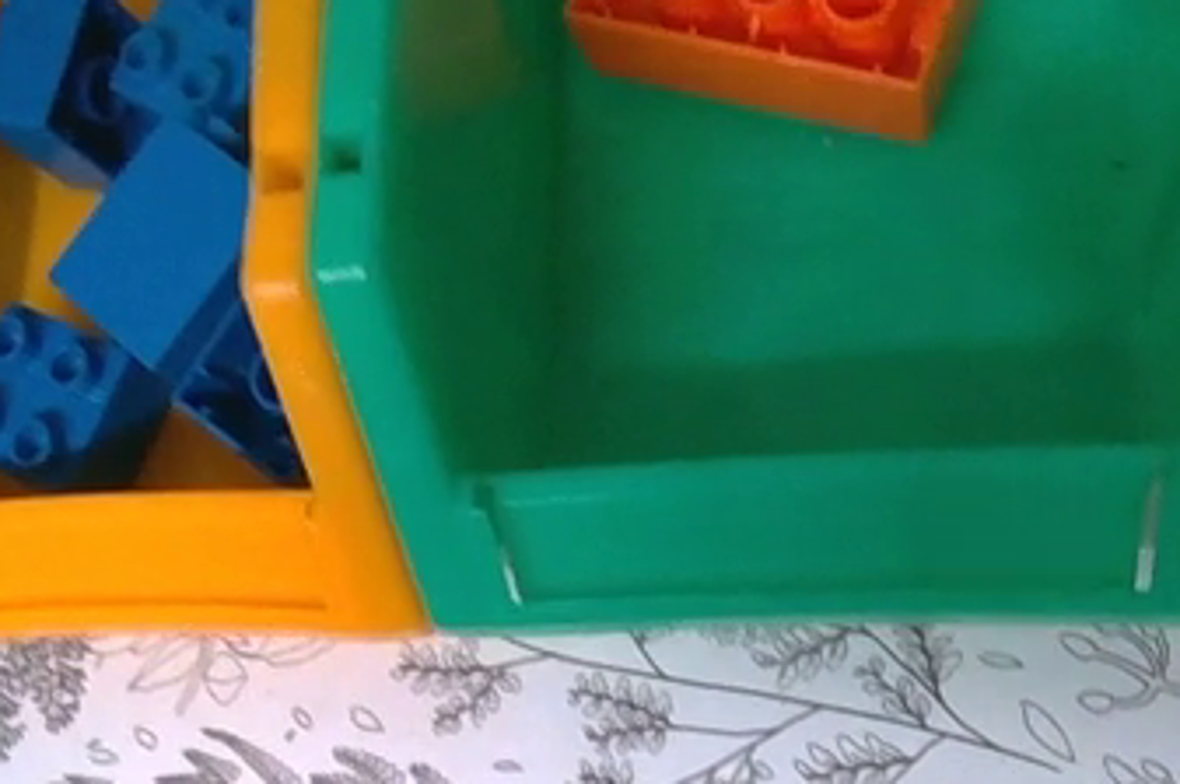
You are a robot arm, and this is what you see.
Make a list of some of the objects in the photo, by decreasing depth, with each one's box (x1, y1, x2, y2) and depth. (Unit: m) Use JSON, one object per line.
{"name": "blue toy brick", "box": [109, 4, 252, 161], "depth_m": 0.259}
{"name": "blue toy brick", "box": [179, 308, 301, 483], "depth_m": 0.249}
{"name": "blue toy brick", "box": [53, 122, 249, 392], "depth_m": 0.242}

